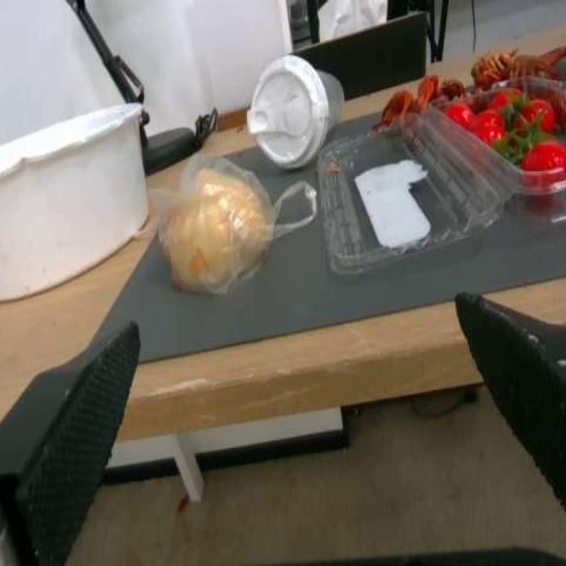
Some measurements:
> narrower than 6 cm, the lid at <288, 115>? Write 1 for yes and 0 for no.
0
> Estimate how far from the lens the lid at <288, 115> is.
41.1 cm.
